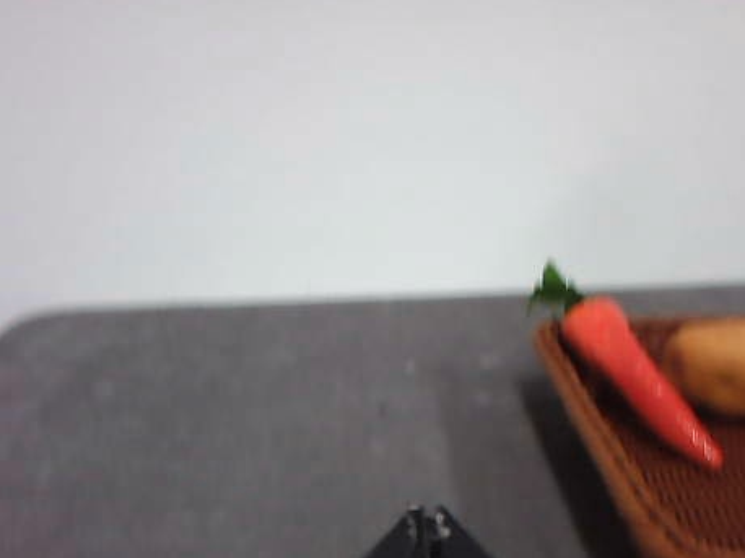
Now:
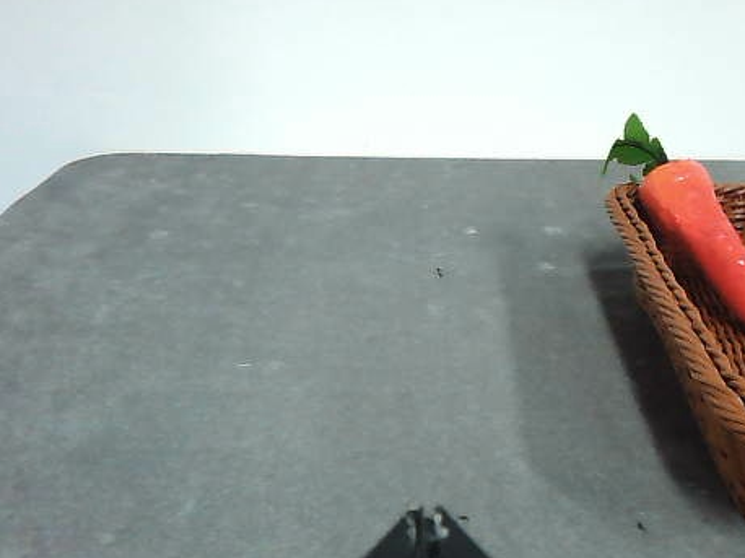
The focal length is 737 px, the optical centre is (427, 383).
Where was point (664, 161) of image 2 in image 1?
[580, 298]
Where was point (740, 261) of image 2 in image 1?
[660, 389]
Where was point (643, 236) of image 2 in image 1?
[567, 371]
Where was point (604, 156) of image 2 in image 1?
[528, 294]
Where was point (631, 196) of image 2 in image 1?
[555, 333]
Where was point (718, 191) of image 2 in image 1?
[632, 326]
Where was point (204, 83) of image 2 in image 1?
[149, 239]
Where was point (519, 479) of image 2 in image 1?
out of view
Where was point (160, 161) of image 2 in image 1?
[106, 313]
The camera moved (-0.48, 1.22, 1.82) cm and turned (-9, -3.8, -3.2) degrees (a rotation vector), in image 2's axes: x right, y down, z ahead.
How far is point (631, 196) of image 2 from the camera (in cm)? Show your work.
In image 1: (555, 333)
Lens distortion: small
Corrected for the turn = (555, 333) rotated by (9, 3.8, 3.2) degrees = (616, 222)
Shift in y = 222 - 196 = 26 px
Pixels from centre = 222 - 383 = -161 px
Depth = (focal length * move down - pixels from centre * move ahead) / shift = (737 * 1.22 - (-161) * 1.82) / 26 = (899.14 - (-293.02)) / 26 = 1192.16 / 26 = 45.9 cm
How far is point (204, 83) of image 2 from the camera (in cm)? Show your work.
In image 1: (149, 239)
Lens distortion: small
Corrected for the turn = (149, 239) rotated by (9, 3.8, 3.2) degrees = (204, 104)
Shift in y = 104 - 83 = 21 px
Pixels from centre = 104 - 383 = -279 px
Depth = (focal length * move down - pixels from centre * move ahead) / shift = (737 * 1.22 - (-279) * 1.82) / 21 = (899.14 - (-507.78)) / 21 = 1406.92 / 21 = 67.0 cm
